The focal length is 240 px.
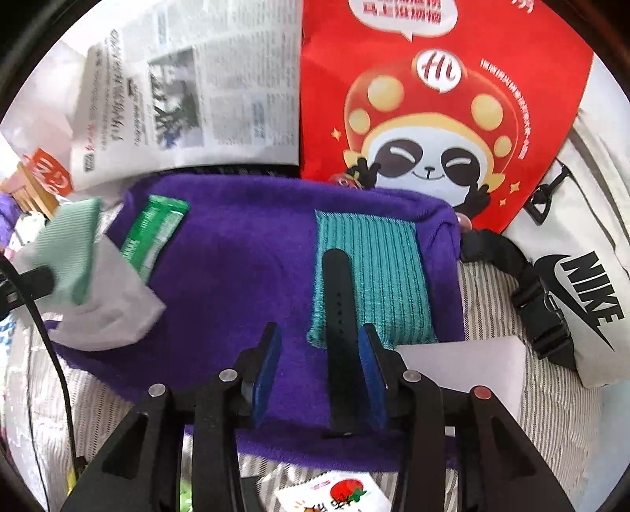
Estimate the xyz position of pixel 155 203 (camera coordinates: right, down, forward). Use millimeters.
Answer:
(-184, -72, 218)

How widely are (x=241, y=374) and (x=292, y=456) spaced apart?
0.226ft

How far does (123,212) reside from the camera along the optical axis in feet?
0.633

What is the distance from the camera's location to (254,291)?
0.603ft

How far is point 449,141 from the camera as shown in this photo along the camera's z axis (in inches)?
5.98

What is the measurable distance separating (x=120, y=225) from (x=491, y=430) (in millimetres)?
314

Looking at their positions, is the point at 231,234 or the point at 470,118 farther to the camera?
the point at 231,234

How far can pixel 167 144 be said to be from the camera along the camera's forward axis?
0.191 m

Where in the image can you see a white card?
(473, 366)

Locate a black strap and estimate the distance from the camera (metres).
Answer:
(341, 315), 0.157 metres

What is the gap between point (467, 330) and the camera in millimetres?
177

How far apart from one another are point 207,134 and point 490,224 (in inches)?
11.66

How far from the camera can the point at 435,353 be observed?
116mm

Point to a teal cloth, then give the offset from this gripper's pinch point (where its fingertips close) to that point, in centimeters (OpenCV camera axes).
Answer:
(378, 276), offset (4.2, -3.0, 4.6)

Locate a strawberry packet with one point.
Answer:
(334, 494)

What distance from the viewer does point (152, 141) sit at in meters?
0.185

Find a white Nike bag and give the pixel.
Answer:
(583, 282)

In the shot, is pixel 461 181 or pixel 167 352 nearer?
pixel 167 352

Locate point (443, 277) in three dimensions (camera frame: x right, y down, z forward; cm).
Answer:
(9.6, 0.8, 17.0)

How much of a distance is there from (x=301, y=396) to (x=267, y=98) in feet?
0.743

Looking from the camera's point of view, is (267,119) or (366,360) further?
(267,119)

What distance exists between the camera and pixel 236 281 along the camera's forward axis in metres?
0.188
